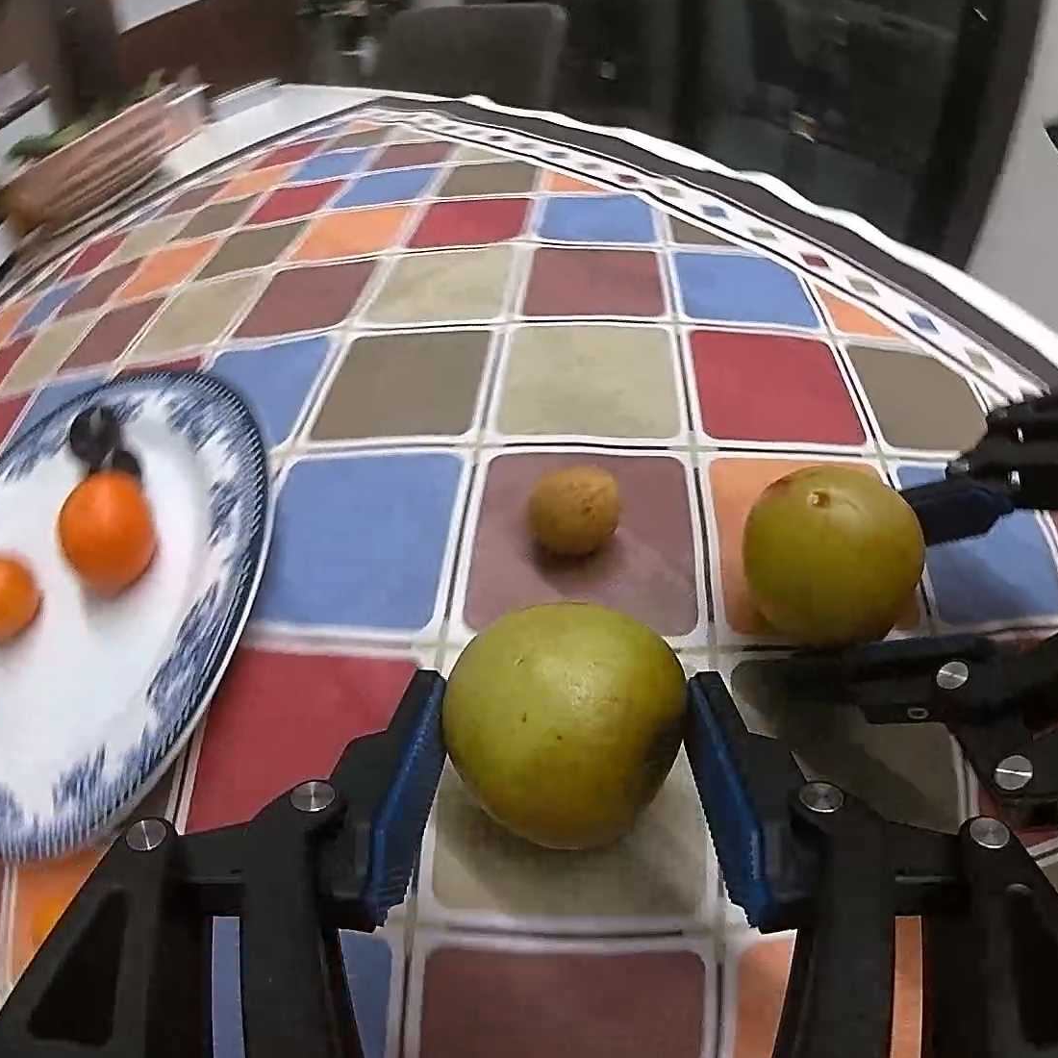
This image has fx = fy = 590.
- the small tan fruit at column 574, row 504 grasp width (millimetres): 26
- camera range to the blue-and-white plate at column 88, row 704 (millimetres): 144
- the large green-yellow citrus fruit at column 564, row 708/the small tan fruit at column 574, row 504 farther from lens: small tan fruit
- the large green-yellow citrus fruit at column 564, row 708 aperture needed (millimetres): 45
